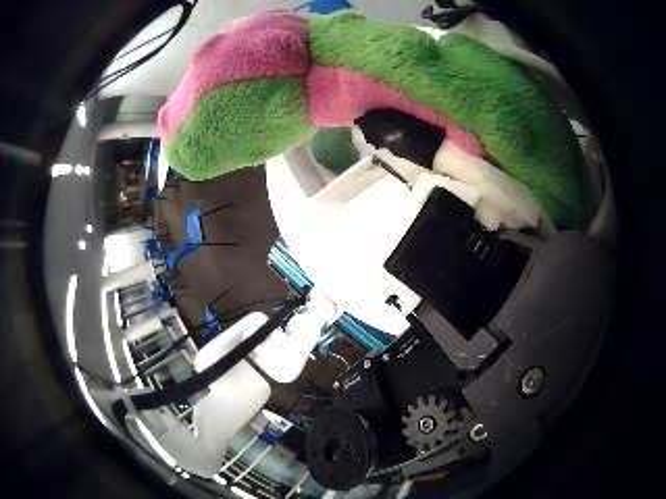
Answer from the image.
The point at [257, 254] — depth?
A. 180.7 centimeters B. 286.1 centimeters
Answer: A.
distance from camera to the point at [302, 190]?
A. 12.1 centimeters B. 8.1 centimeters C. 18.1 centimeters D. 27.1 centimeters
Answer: D.
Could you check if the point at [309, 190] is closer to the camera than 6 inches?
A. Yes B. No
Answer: B.
